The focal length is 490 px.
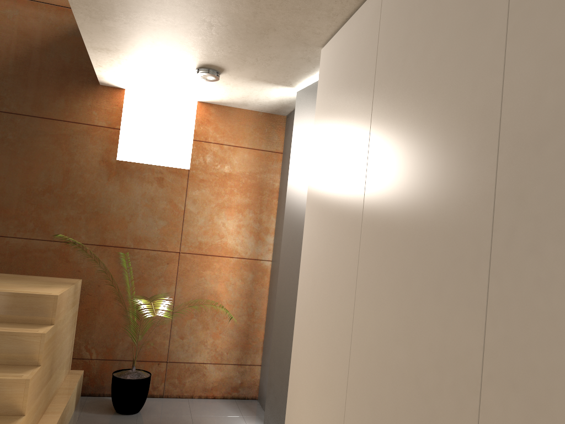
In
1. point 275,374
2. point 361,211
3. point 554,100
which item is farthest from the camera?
point 275,374

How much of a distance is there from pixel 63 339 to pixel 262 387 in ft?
5.48

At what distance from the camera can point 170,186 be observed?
4153 millimetres

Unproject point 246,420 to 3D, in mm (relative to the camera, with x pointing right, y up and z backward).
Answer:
(-278, -1601, -3762)

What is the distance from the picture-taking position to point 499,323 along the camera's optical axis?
3.79 ft

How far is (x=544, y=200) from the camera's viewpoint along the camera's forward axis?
3.49 feet

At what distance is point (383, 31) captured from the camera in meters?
2.00

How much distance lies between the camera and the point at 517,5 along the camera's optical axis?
1.22 metres

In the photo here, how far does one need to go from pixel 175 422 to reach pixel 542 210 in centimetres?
325

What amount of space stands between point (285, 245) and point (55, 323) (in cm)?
156

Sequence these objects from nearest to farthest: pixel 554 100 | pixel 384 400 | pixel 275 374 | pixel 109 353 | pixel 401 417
pixel 554 100 → pixel 401 417 → pixel 384 400 → pixel 275 374 → pixel 109 353

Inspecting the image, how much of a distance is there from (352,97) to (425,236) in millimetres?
958

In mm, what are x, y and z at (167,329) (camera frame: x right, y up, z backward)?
(-965, -983, -4103)

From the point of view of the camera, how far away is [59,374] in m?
3.37

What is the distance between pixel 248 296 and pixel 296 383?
1.75 metres

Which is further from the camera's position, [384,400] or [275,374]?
[275,374]

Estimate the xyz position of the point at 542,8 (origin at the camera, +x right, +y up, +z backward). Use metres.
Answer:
(0.60, 0.47, -1.14)

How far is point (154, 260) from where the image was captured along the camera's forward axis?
4096 millimetres

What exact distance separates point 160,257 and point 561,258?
3.51m

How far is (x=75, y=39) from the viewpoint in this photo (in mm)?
4004

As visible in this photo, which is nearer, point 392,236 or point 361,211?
point 392,236

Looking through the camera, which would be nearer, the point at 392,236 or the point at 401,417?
the point at 401,417

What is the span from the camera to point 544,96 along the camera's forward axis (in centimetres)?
110
